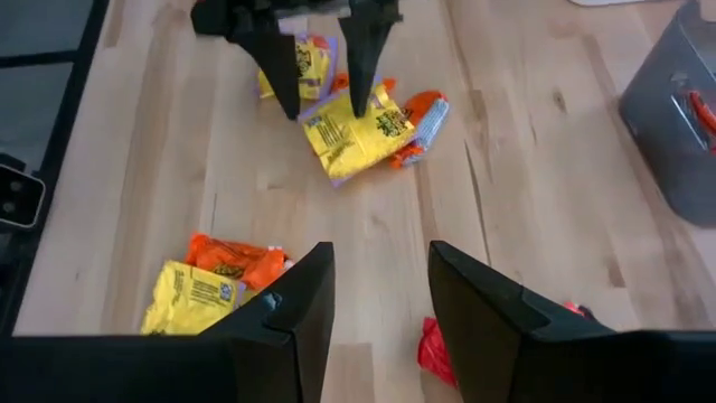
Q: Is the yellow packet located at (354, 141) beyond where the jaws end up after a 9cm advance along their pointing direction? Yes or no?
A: Yes
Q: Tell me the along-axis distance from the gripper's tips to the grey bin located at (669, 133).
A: 150mm
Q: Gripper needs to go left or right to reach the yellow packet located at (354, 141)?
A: Left
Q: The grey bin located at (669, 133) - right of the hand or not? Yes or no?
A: Yes
